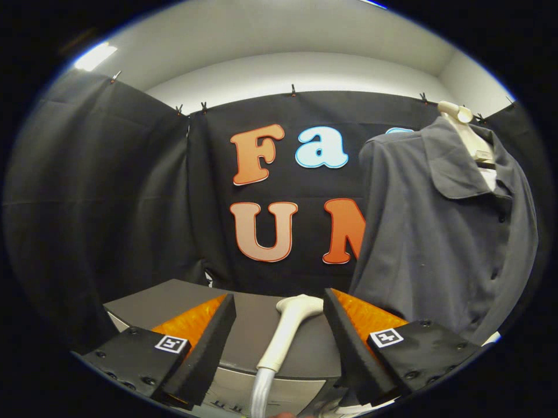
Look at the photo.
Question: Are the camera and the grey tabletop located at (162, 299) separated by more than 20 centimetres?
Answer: Yes

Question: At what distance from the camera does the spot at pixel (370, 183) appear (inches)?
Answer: 9.3

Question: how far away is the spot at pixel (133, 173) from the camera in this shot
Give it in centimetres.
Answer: 62.6

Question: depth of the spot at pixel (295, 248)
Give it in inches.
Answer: 33.4

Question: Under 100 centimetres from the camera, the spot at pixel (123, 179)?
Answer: Yes

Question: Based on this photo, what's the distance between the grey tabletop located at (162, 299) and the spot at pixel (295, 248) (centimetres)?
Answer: 61.9

